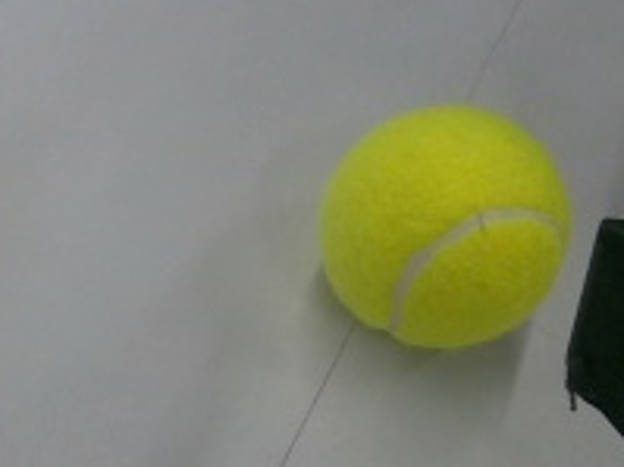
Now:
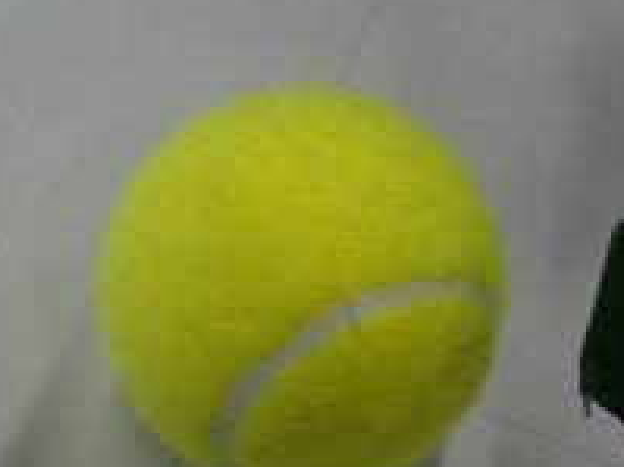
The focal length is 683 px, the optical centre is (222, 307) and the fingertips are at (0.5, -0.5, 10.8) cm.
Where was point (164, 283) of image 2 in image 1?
[376, 202]
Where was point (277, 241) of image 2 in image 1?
[442, 180]
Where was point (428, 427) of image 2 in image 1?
[519, 293]
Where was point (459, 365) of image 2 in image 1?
[538, 260]
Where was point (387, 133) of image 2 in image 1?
[505, 131]
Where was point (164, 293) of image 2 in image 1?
[376, 207]
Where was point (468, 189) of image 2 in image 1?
[550, 166]
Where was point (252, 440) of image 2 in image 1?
[417, 291]
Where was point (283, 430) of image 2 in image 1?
[436, 285]
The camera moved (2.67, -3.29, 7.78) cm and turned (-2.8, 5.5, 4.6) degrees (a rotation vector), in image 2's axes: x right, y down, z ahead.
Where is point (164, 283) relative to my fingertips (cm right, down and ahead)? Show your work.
In image 1: (376, 202)
Lens distortion: small
Corrected for the turn = (376, 202) rotated by (2.8, -5.5, -4.6) degrees = (299, 160)
Shift in x = 299 - 164 = 135 px
Pixels from centre = 299 - 222 = 77 px
Depth = (focal length * move right - pixels from centre * move ahead) / shift = (683 * 2.67 - 77 * 7.78) / 135 = (1823.61 - 599.06) / 135 = 1224.55 / 135 = 9.1 cm
Right of the camera = (x - centre x) * depth / focal length = (164 - 222) * 9.1 / 683 = -0.8 cm
Down from the camera = (y - centre y) * depth / focal length = (283 - 307) * 9.1 / 683 = -0.3 cm
From the fingertips = (right, down, depth) - fingertips = (-0.8, -0.3, 9.1) - (0.5, -0.5, 10.8) = (-1.3, 0.2, -1.7) cm
Between the fingers? yes
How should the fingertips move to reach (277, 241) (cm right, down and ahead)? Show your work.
In image 1: (442, 180)
Lens distortion: small
Corrected for the turn = (442, 180) rotated by (2.8, -5.5, -4.6) degrees = (362, 134)
Shift in y = 134 - 241 = -107 px
Pixels from centre = 134 - 307 = -173 px
Depth = (focal length * move down - pixels from centre * move ahead) / shift = (683 * (-3.29) - (-173) * 7.78) / (-107) = (-2247.07 - (-1345.94)) / (-107) = -901.13 / (-107) = 8.4 cm
Right of the camera = (x - centre x) * depth / focal length = (277 - 222) * 8.4 / 683 = 0.7 cm
Down from the camera = (y - centre y) * depth / focal length = (241 - 307) * 8.4 / 683 = -0.8 cm
From the fingertips = (right, down, depth) - fingertips = (0.7, -0.8, 8.4) - (0.5, -0.5, 10.8) = (0.2, -0.3, -2.4) cm
Between the fingers? maybe
